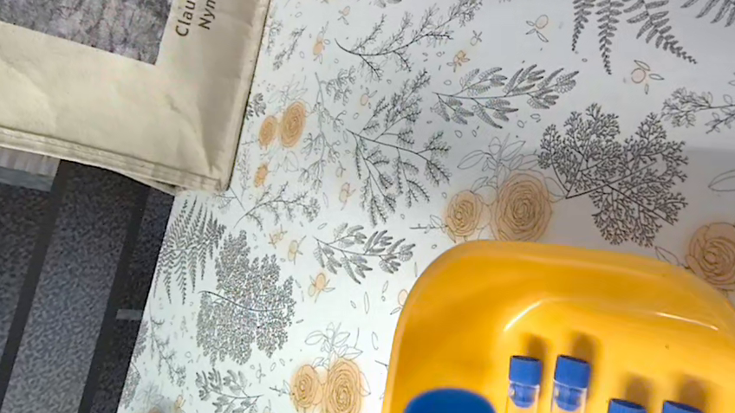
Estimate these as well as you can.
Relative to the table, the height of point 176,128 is 5cm.
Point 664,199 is 0cm above the table.
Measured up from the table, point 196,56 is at 5cm.
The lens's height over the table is 26cm.
